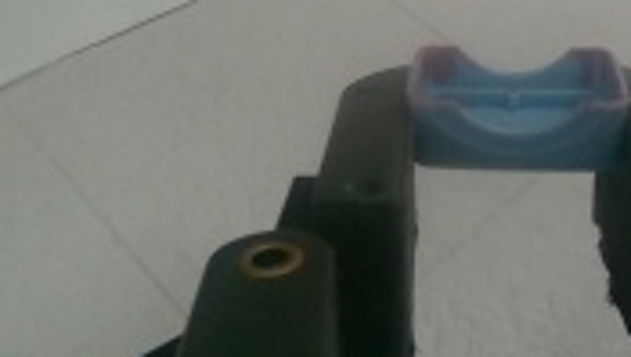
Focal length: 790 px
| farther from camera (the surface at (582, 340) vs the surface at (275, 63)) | the surface at (275, 63) |
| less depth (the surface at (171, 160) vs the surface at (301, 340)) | the surface at (301, 340) |
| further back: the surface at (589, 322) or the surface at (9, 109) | the surface at (9, 109) |
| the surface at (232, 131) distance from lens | 0.178 metres |
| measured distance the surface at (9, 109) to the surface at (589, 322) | 0.130 metres |
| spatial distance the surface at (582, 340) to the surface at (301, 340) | 0.109 metres |
